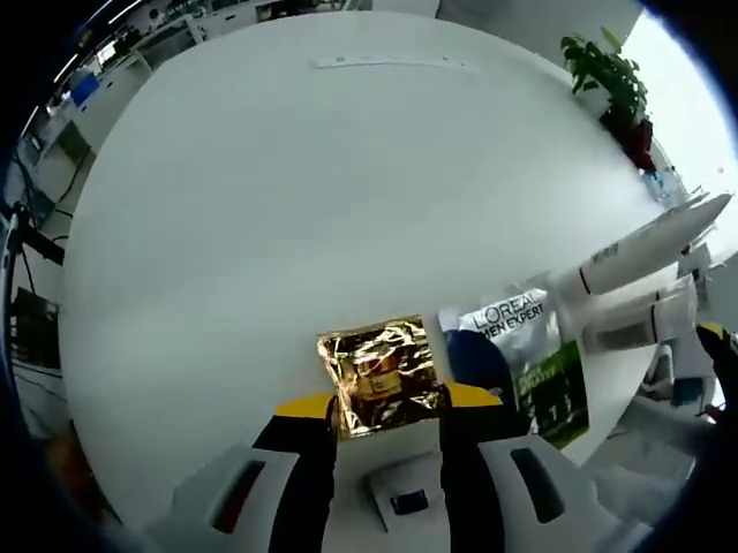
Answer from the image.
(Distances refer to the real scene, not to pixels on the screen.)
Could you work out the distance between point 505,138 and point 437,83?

Somewhere around 13.0 centimeters.

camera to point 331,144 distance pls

Point 331,144 sits about 19.2 centimeters away.

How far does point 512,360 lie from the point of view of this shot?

It's 14.4 centimeters away.

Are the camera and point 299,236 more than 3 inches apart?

Yes.

